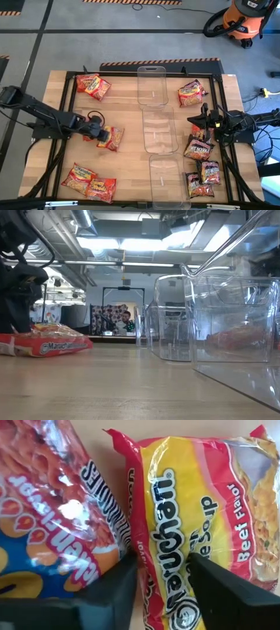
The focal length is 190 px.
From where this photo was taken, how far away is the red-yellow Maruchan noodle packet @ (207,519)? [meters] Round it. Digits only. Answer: 0.12
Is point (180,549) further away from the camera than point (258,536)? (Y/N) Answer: N
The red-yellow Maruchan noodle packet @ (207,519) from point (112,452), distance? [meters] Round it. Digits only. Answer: 0.07
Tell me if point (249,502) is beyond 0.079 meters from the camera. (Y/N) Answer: Y
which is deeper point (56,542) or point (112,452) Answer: point (112,452)
